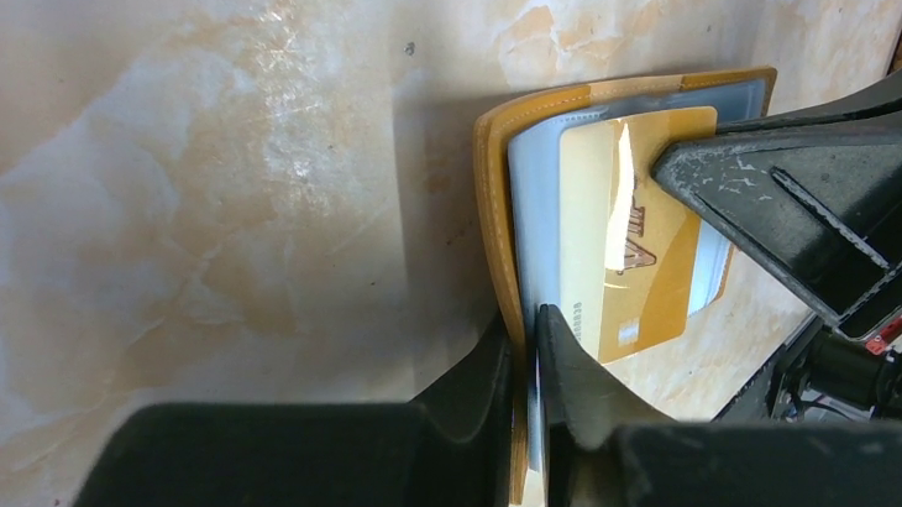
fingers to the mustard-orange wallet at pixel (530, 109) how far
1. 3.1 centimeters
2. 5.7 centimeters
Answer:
2
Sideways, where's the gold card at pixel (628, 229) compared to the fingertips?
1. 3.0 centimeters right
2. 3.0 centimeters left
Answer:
1
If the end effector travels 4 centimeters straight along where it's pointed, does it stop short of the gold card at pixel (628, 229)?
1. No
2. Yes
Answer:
1
